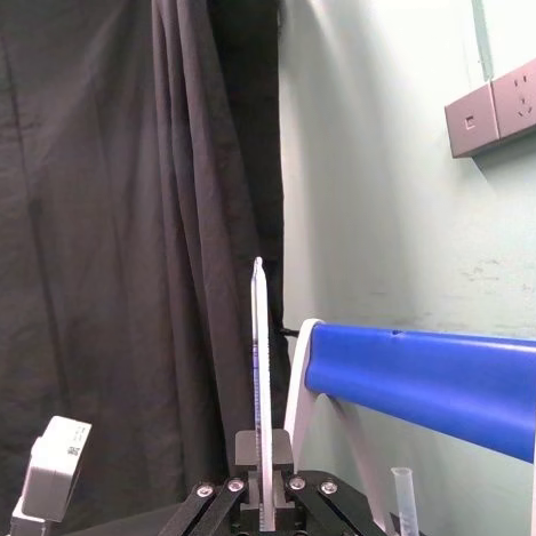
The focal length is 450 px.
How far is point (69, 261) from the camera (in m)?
1.118
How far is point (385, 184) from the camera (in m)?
0.917
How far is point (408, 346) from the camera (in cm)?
35.5
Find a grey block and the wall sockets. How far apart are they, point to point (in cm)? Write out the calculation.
Grey block: pixel (54, 458), depth ≈ 23.4 cm
Wall sockets: pixel (527, 96), depth ≈ 58.6 cm
Gap in the image plane ≈ 58.5 cm
Depth gap = 58.6 - 23.4 = 35.2 cm
Total distance = √(gap in the image plane² + depth gap²) = √(58.5² + 35.2²) = 68.3 cm
